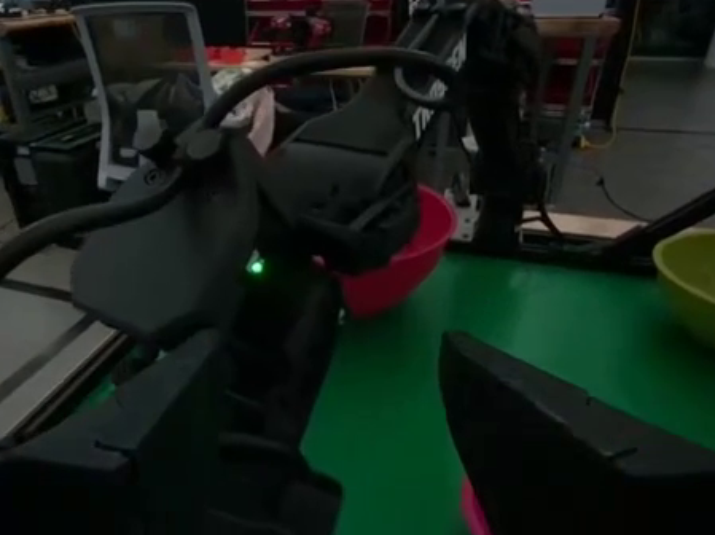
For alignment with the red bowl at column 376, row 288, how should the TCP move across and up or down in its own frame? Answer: 6.7 cm to the right; 13.7 cm down
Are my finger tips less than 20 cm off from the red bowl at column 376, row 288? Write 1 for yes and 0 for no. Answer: 0
